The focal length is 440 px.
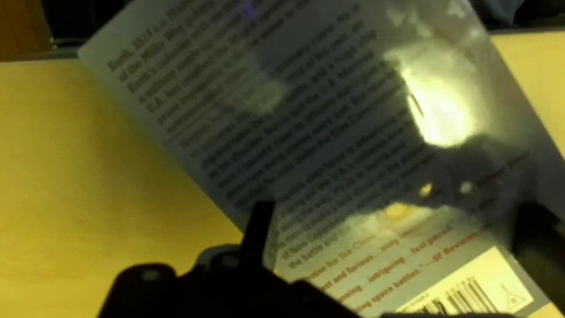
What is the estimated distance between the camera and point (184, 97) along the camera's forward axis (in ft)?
0.484

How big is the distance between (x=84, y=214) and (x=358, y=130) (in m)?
0.122

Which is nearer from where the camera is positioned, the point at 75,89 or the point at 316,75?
the point at 316,75

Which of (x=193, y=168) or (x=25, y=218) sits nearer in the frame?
(x=193, y=168)

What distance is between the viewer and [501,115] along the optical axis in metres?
0.142

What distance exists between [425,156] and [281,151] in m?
0.049

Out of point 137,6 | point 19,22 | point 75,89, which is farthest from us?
point 19,22

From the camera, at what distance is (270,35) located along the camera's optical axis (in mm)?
141

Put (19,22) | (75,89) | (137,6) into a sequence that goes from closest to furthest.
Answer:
(137,6), (75,89), (19,22)

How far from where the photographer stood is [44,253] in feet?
0.650

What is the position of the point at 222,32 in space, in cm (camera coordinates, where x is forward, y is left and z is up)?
(14.2, 1.9, 4.0)

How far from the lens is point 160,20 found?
0.142 meters

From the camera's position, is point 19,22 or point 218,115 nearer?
point 218,115

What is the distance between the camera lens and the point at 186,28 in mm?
142

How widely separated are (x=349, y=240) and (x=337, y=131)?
0.041m

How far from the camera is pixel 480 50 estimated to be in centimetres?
13.7

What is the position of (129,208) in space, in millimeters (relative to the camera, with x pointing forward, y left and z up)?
(189, 64, -21)

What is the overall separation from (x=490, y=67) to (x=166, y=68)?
103 mm

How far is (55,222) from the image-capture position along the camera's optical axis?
193 mm

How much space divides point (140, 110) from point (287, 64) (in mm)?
51

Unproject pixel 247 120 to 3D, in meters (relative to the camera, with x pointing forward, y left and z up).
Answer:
(0.149, 0.011, 0.013)

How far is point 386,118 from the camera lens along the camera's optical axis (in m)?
0.146

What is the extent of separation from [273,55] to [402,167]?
57 mm
